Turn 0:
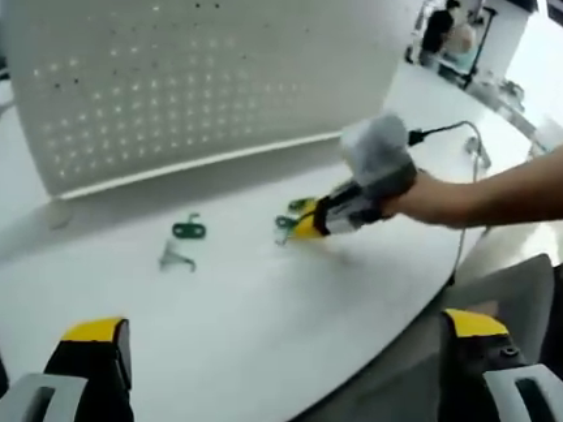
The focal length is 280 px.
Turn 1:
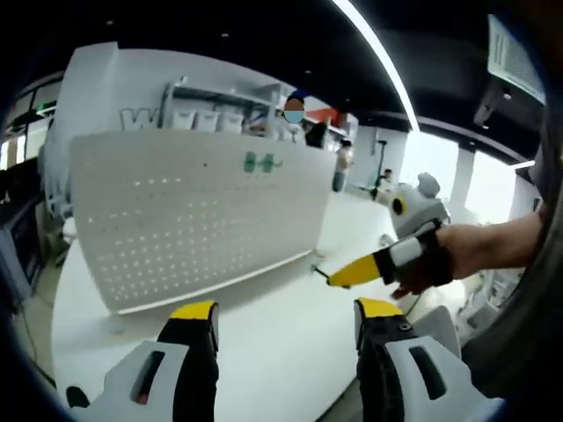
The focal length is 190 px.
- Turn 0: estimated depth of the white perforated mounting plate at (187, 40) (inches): 11.2
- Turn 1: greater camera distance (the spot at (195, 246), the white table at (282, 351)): spot at (195, 246)
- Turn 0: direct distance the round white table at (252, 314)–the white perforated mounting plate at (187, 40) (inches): 13.3
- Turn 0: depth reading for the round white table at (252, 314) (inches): 11.6
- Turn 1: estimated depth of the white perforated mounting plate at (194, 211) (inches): 13.2
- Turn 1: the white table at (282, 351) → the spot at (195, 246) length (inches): 11.0
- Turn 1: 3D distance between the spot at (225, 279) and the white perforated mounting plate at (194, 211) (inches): 8.4
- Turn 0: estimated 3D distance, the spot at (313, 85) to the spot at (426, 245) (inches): 13.4
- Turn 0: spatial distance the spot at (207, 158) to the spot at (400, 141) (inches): 12.5
